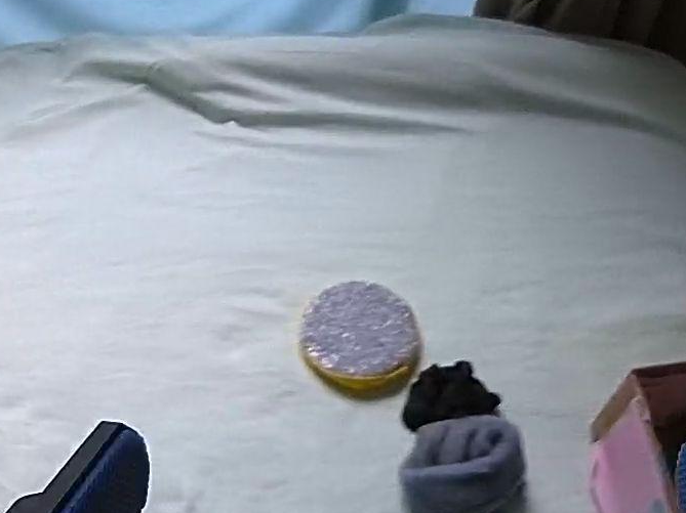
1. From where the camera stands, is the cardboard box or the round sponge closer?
the cardboard box
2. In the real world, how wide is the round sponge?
approx. 11.7 centimetres
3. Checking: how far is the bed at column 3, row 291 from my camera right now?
approx. 53.1 centimetres
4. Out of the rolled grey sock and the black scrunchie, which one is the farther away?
the black scrunchie
